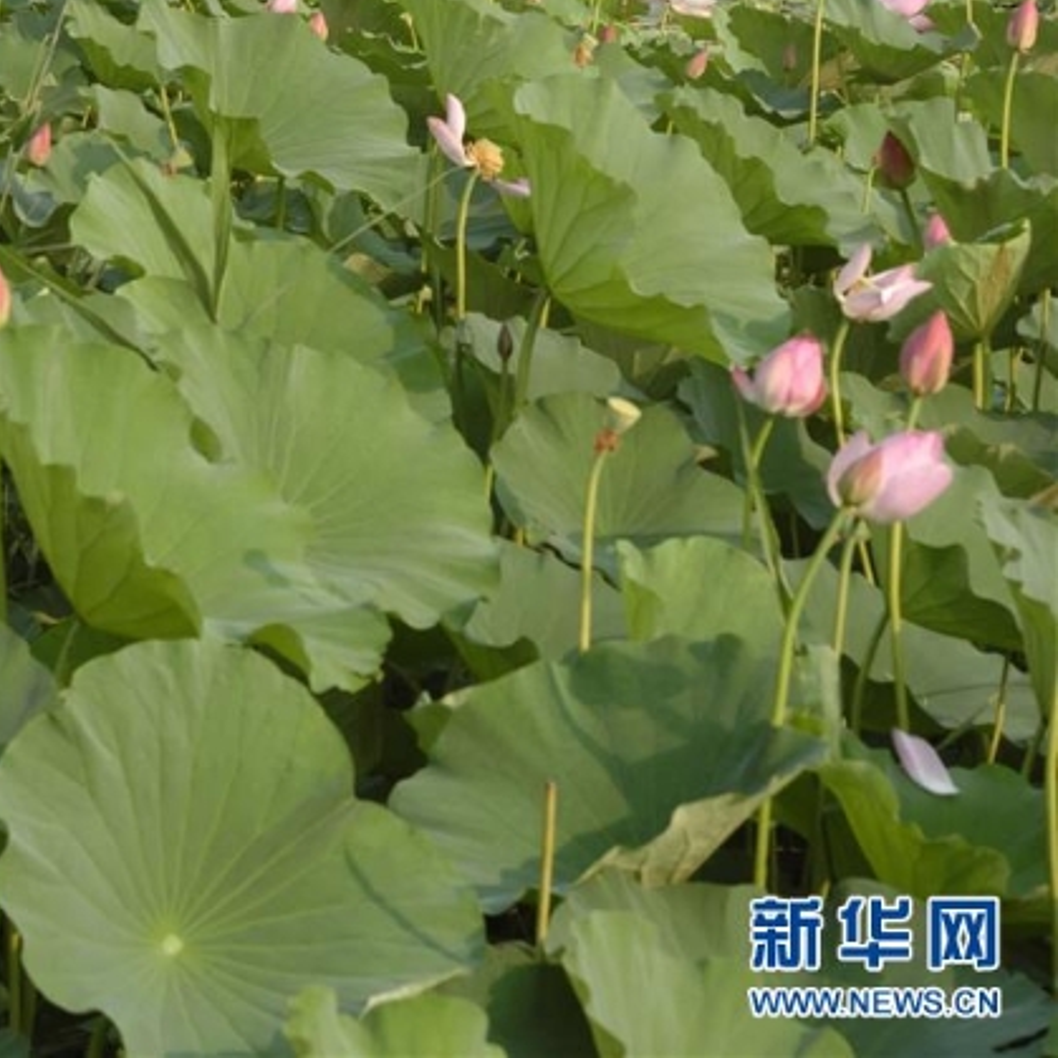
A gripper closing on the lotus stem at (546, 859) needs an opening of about 1.1 cm.
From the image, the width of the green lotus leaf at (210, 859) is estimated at 39.9 cm.
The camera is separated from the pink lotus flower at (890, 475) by 339.9 cm.
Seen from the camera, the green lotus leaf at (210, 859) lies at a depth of 326.2 cm.
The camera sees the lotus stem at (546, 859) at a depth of 325.8 cm.
